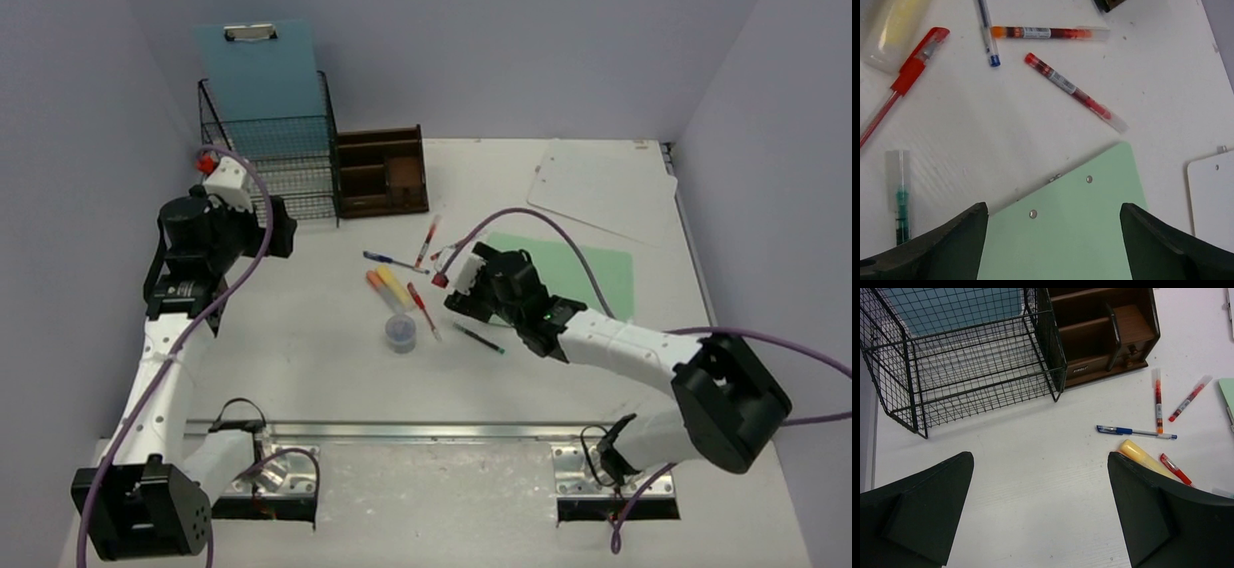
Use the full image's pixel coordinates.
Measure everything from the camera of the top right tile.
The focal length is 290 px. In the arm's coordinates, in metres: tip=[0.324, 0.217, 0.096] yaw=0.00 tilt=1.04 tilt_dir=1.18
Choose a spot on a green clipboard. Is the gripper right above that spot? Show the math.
Green clipboard: pixel (1060, 274)
Going straight down, the gripper lands at: (981, 202)
Gap right in the picture ≈ 0.080 m
Gap up in the picture ≈ -0.072 m
Picture right, in the arm's axes = (cos(yaw), sin(yaw)) = (cos(0.00), sin(0.00)) = (1.000, 0.000)
Picture up, in the arm's axes = (-sin(yaw), cos(yaw)) = (0.000, 1.000)
Move = gap right × picture right + gap up × picture up = 0.080 × (1.000, 0.000) + (-0.072) × (0.000, 1.000) = (0.080, -0.072) m
Target = tip + move = (0.324, 0.217) + (0.080, -0.072) = (0.404, 0.145) m
Length of the move = √(0.080² + (-0.072)²) = 0.108 m
Lined up (within 0.02 m)? 0.108 ≥ 0.02, so no
